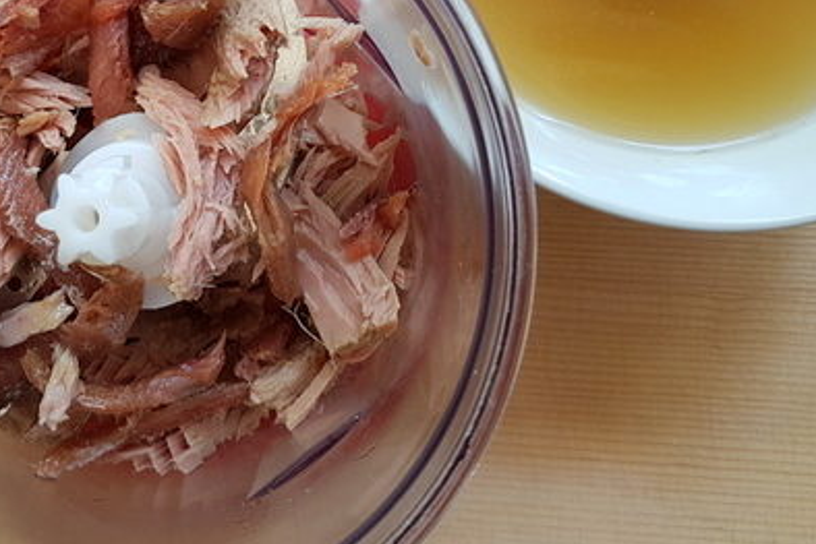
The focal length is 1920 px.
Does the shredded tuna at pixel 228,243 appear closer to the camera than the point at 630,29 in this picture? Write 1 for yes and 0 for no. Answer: 1
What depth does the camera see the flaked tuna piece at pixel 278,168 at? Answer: 304 millimeters
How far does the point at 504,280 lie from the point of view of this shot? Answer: 301 millimeters
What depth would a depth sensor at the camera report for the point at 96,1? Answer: 320 millimeters
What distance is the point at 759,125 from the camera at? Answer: 356 millimeters
